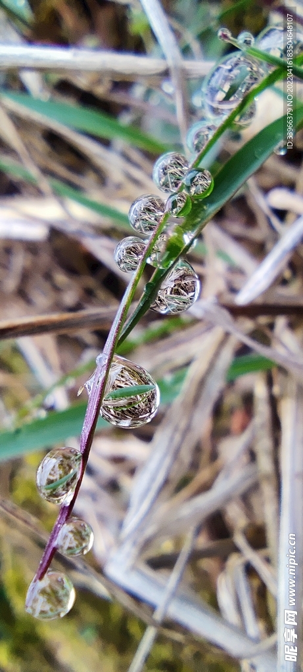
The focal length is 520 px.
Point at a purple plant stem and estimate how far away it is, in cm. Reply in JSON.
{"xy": [96, 401], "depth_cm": 2.8}
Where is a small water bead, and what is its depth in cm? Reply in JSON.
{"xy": [133, 402], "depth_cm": 3.0}
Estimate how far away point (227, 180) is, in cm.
3.7
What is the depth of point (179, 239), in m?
0.033
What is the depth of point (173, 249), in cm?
3.2
